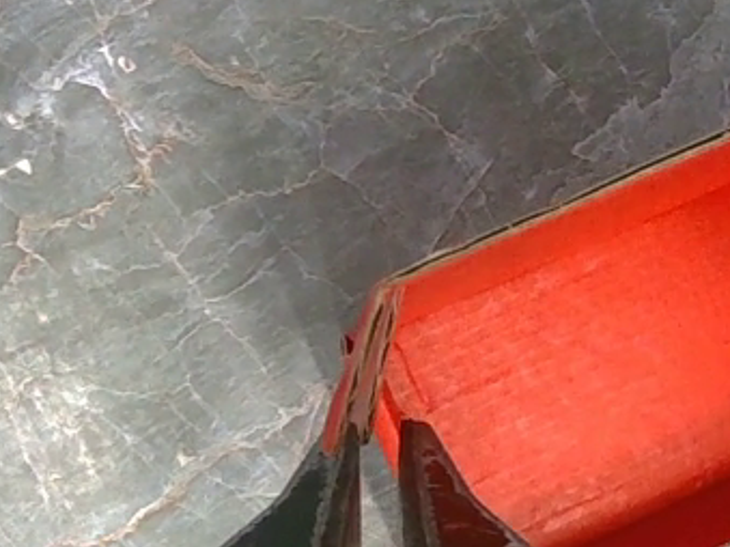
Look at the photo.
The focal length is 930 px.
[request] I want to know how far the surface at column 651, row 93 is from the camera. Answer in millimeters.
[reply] It's roughly 225 mm from the lens.
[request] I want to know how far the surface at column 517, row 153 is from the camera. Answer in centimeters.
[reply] Depth: 22.2 cm.
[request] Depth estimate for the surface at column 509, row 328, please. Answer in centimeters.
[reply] 22.2 cm.
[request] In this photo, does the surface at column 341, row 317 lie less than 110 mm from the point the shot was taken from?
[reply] No
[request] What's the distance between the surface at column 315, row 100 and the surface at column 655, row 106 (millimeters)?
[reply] Approximately 82 mm.
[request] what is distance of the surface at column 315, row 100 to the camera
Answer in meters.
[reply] 0.214 m.
